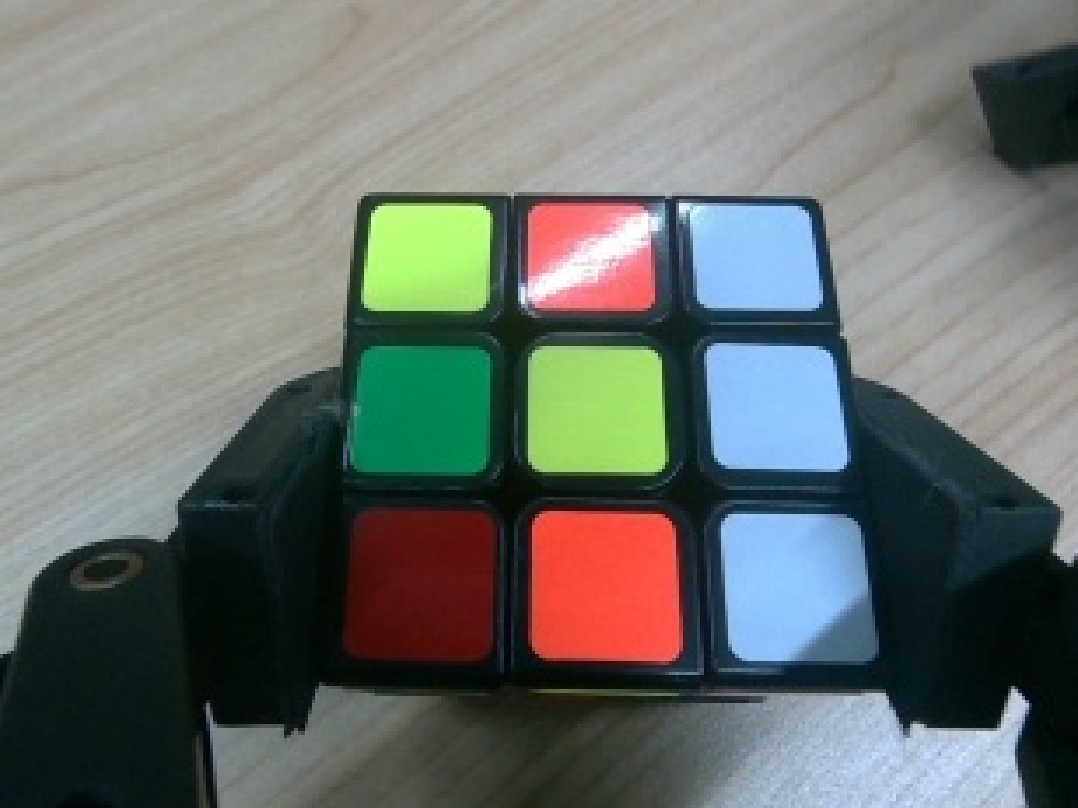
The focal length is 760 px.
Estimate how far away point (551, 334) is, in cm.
9.2
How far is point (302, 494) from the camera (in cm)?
7.7
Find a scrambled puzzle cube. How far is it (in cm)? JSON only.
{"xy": [607, 438], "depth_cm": 8.7}
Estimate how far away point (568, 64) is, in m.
0.183
